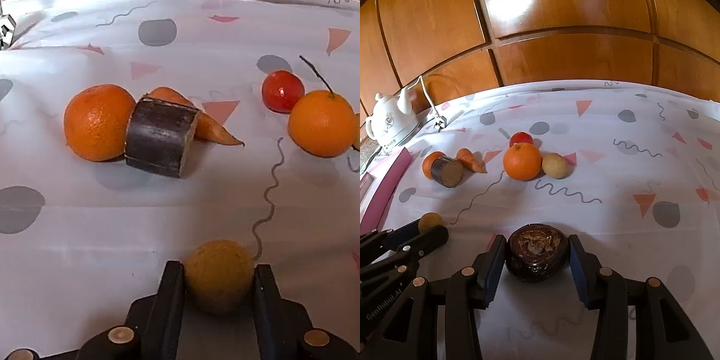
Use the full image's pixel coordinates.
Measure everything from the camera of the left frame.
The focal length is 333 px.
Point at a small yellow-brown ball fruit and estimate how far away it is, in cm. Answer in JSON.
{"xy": [217, 281], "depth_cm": 10.7}
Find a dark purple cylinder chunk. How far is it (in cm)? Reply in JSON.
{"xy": [161, 144], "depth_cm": 13.9}
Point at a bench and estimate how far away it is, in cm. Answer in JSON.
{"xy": [325, 36], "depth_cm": 26.8}
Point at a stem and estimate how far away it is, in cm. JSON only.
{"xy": [317, 74], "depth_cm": 25.8}
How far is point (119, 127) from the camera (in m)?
0.142
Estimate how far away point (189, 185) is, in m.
0.157
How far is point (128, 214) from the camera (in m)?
0.140
